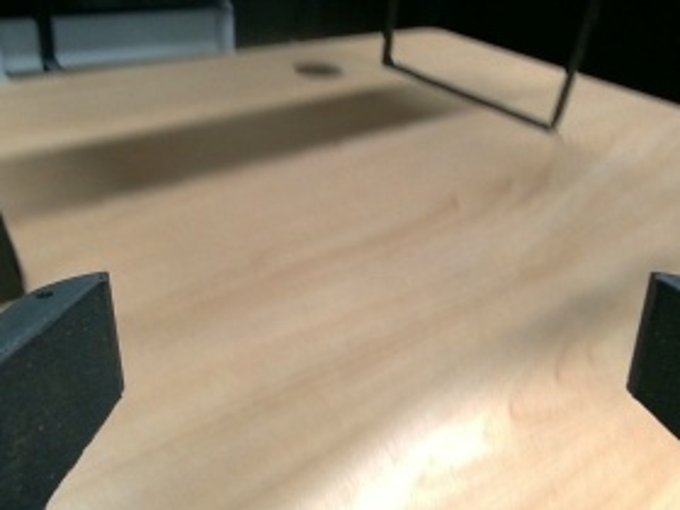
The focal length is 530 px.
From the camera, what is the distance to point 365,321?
0.149 metres

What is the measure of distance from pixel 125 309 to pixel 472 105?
0.243m

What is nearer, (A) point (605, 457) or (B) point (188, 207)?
(A) point (605, 457)

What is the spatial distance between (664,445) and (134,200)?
6.83 inches

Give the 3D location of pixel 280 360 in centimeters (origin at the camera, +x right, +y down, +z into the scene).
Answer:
(-1.5, 2.7, 13.3)

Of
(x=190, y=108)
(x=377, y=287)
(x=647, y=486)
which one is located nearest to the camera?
(x=647, y=486)

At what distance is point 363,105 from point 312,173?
0.090 meters

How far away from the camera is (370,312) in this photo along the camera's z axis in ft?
0.500

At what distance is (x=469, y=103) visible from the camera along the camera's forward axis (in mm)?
316

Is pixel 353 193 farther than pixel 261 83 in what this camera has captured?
No

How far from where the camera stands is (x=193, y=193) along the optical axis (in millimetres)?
194

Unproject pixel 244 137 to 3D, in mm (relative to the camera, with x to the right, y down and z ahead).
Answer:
(-44, -54, 239)

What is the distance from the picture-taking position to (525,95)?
335 millimetres

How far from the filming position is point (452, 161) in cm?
24.5

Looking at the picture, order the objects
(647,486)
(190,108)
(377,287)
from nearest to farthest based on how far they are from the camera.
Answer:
(647,486) < (377,287) < (190,108)

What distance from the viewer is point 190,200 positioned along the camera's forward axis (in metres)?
0.190

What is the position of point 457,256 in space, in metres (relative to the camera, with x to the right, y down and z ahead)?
(0.040, 0.000, 0.181)

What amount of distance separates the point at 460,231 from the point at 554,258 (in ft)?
0.111

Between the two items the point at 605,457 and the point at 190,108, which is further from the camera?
the point at 190,108

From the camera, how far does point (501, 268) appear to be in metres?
0.178

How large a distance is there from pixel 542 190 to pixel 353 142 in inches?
3.44

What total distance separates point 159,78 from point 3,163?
0.116m

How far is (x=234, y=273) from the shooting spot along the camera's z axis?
15.9 cm
